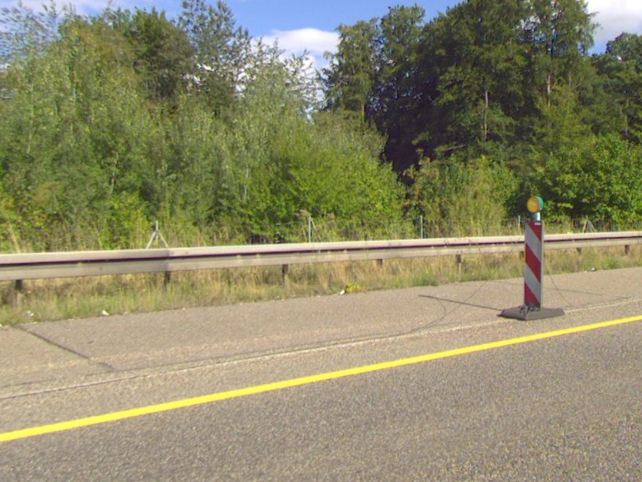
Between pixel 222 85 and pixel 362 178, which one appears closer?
pixel 362 178

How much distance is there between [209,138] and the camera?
28490 mm

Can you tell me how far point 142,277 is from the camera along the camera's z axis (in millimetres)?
11691

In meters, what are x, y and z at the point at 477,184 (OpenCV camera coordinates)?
(6.17, -2.15, 29.53)

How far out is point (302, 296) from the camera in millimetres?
11195

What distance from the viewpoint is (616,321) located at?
901 cm

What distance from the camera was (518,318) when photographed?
9173mm

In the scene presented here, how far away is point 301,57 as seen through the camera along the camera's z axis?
59.7 m

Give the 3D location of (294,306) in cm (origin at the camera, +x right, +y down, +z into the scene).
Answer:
(-34, 82, 1022)

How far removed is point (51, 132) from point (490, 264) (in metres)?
18.2

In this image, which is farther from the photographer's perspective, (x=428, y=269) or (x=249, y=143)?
(x=249, y=143)

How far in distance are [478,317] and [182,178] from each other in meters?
17.9

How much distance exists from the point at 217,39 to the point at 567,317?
4858 centimetres

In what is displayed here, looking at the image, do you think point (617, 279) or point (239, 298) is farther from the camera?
point (617, 279)

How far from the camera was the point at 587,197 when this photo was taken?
1185 inches

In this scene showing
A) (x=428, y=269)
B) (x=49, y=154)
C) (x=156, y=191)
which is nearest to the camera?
(x=428, y=269)

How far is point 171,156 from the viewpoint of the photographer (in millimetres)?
26950

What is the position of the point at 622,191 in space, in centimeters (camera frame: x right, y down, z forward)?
(1200, -191, 2960)

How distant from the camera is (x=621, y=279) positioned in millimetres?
13450

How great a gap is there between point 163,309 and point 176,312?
0.40 meters

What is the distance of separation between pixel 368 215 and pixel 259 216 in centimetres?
321

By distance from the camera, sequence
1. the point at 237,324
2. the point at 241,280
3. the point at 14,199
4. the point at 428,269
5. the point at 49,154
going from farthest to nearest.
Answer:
1. the point at 49,154
2. the point at 14,199
3. the point at 428,269
4. the point at 241,280
5. the point at 237,324

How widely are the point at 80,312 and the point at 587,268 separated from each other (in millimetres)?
10392
